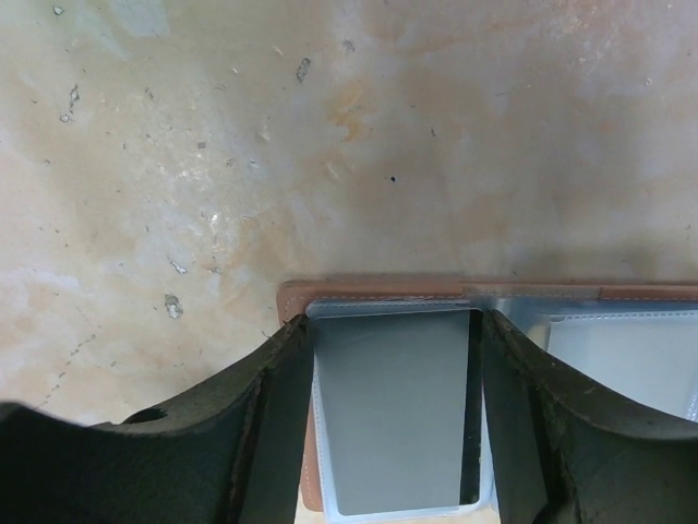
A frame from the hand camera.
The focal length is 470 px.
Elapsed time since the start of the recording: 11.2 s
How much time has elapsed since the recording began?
The elapsed time is 11.2 seconds.
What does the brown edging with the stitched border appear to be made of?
Leather or imitation leather
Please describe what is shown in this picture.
Two black gripper fingers are positioned around a flat grey item in a brown-edged holder with clear pockets, which rests on a mottled, worn beige surface.
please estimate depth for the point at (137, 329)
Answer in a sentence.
In this image, the depth of the point at (137, 329) is roughly 164 millimeters.
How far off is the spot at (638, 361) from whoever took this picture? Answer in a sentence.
The distance between the lens and the spot at (638, 361) is 144 millimeters.
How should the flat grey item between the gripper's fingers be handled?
It should be gripped gently by its edges so that it is not bent or scratched.
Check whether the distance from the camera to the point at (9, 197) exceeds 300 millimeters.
no
